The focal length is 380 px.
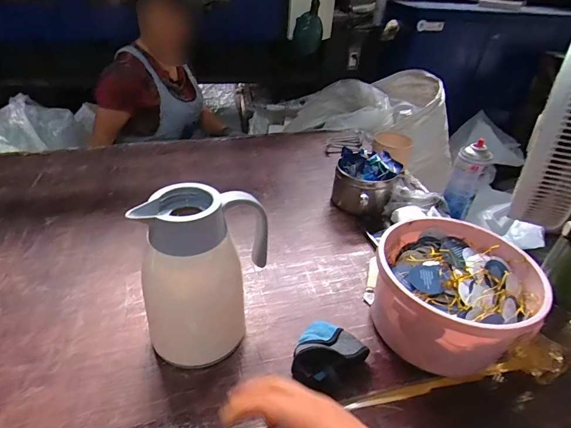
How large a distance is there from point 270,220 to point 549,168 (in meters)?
0.508

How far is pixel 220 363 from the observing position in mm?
535

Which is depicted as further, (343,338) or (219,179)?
(219,179)

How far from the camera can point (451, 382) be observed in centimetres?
52.3

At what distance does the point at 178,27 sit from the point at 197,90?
0.809 feet

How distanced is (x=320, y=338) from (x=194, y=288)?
19.6 cm

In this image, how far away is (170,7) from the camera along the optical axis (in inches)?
52.63

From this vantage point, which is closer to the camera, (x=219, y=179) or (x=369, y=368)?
(x=369, y=368)

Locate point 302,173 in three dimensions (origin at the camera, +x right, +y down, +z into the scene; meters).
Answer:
(0.046, -0.109, 1.015)

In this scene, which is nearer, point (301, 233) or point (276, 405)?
point (276, 405)

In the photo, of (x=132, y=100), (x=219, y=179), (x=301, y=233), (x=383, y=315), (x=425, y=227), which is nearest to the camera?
(x=383, y=315)

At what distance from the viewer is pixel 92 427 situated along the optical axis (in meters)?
0.454

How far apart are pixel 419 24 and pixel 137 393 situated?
200.2 centimetres

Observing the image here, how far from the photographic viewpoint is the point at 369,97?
146.9 centimetres

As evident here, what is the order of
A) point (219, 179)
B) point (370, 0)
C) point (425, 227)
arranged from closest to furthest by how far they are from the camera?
1. point (425, 227)
2. point (219, 179)
3. point (370, 0)

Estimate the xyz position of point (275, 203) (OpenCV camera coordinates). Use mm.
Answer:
(-22, -23, 841)

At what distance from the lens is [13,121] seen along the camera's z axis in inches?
46.34

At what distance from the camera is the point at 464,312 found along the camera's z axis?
0.501 metres

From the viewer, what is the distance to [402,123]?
135.1 cm

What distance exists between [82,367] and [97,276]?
0.186 m

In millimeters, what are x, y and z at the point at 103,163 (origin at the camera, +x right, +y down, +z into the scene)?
(-465, -130, 961)

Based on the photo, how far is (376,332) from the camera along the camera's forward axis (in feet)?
1.915

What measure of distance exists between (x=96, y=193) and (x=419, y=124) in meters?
1.043
